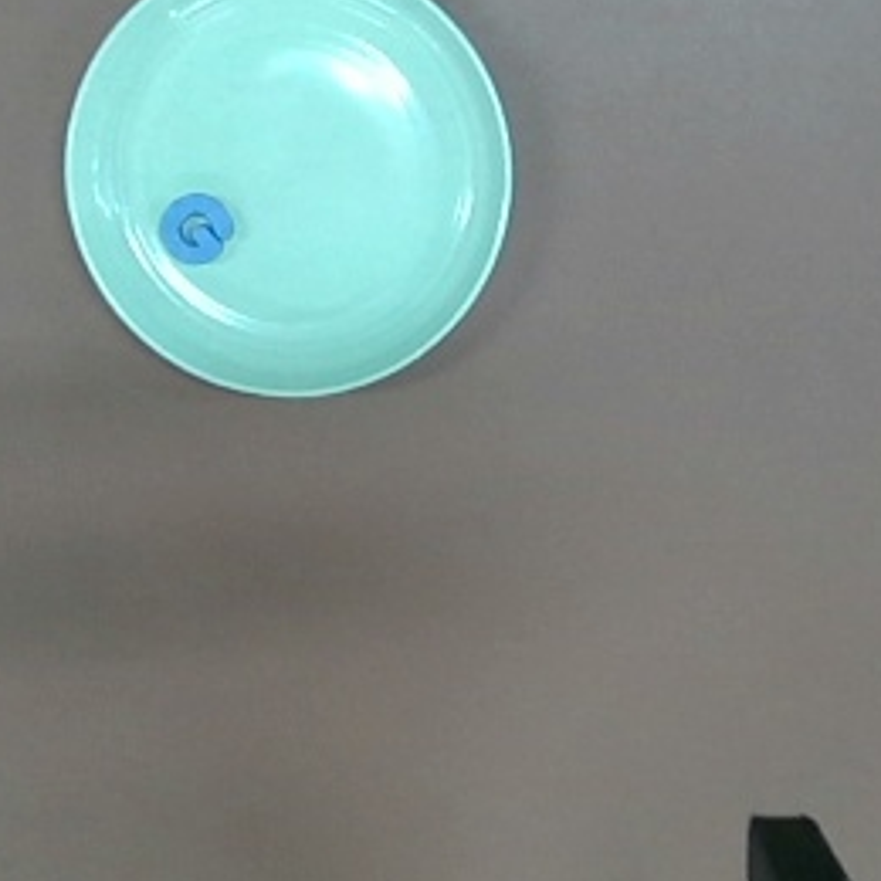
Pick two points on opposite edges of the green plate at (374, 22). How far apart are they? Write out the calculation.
Actual span ≈ 19.9 cm
Opposite edges: (66, 172), (513, 172)
Span in pixels = 513 − 66 = 447 px
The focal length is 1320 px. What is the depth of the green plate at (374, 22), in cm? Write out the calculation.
Depth = focal length × actual span / span in pixels = 1320 × 19.9 / 447 = 58.8 cm
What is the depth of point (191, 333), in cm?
60.2
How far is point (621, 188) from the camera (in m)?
0.60
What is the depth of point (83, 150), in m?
0.58
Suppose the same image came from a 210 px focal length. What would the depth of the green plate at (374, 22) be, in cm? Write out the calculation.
Depth = focal length × actual span / span in pixels = 210 × 19.9 / 447 = 9.3 cm
